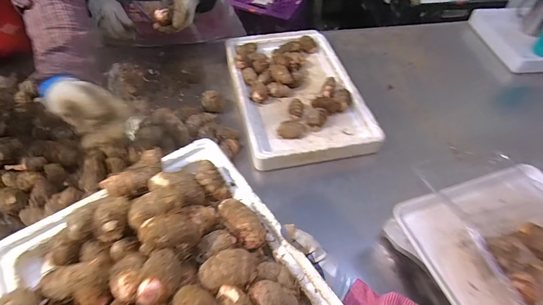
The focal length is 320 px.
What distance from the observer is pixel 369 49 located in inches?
40.97

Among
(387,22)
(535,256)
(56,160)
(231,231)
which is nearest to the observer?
(231,231)

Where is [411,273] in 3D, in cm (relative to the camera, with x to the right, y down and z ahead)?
(25.1, 21.6, 57.6)

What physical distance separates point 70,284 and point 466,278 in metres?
0.496

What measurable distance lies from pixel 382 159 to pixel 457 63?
770mm

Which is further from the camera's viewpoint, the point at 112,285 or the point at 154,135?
the point at 154,135

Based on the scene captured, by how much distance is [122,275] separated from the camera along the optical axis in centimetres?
29.7

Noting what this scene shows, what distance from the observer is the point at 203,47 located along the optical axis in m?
1.020

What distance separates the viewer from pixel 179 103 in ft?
2.793

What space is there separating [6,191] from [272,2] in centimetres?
160.2

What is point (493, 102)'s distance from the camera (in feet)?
3.821

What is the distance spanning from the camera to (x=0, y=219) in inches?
22.70

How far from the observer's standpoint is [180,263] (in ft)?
1.009

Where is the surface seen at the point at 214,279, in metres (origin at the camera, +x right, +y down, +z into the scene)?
(-0.054, 0.120, 0.305)

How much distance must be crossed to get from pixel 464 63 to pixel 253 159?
99.0cm

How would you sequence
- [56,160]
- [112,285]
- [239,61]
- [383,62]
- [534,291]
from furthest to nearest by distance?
[383,62], [239,61], [56,160], [534,291], [112,285]

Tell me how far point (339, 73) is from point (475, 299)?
64.1 cm

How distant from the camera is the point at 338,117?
815mm

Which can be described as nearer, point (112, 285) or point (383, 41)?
point (112, 285)

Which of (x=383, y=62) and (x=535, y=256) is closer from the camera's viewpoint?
(x=535, y=256)

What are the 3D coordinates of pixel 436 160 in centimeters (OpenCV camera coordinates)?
(39.4, 1.8, 77.5)

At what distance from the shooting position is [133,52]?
1028 millimetres

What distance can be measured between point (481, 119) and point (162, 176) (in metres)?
1.301
